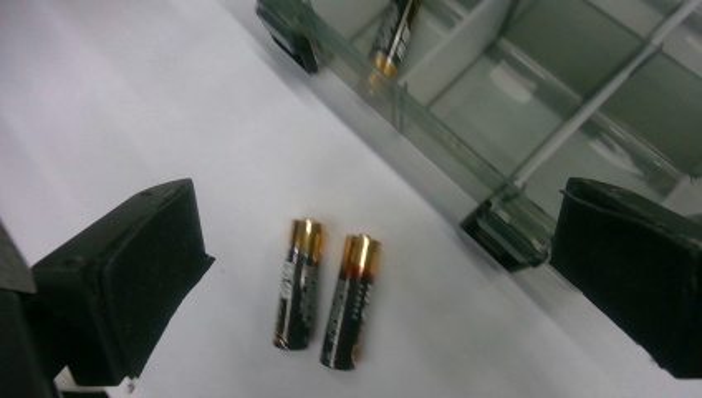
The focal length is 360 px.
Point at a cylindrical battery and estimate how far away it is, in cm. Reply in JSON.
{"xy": [295, 309], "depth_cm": 13.5}
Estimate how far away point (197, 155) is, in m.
0.165
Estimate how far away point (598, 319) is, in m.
0.132
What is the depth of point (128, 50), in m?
0.181
